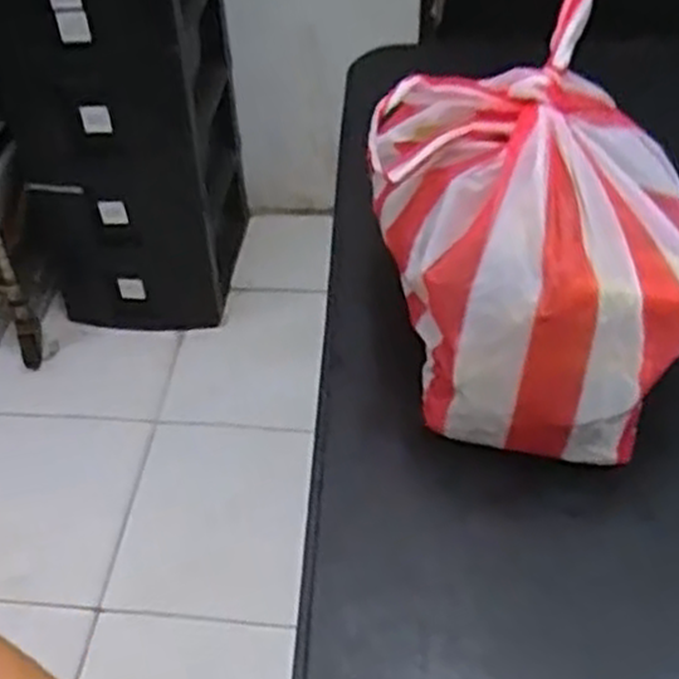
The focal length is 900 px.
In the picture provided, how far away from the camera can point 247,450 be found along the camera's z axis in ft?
5.402

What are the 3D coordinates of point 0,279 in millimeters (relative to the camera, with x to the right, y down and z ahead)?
(-666, -117, 1739)

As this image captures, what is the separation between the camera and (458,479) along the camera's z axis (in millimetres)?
702

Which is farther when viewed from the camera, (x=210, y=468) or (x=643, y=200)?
(x=210, y=468)

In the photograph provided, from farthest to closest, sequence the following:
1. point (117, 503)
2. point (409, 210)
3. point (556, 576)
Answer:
point (117, 503) → point (409, 210) → point (556, 576)

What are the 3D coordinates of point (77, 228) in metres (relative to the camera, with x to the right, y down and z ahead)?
(-0.516, -0.219, 1.752)

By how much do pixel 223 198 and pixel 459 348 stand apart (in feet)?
4.505

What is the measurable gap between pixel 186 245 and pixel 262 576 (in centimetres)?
67.6

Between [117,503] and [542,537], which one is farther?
[117,503]

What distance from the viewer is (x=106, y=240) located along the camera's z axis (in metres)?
1.779

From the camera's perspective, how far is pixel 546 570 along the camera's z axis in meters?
0.646

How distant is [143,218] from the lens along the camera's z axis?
1746mm

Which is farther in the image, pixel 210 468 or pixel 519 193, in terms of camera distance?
pixel 210 468

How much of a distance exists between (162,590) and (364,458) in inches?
34.95

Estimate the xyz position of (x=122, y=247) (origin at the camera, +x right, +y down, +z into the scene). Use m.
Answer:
(-0.433, -0.184, 1.780)

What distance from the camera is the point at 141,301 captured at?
74.33 inches

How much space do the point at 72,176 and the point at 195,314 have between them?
0.396m

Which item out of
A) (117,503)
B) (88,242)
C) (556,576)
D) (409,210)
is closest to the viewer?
(556,576)

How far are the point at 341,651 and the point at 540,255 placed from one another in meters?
0.305

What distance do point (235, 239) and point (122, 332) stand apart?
0.331m

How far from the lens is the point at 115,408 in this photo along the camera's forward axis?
172.4 centimetres

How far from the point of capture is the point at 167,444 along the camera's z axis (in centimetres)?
167.5

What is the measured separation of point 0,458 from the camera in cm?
167.3
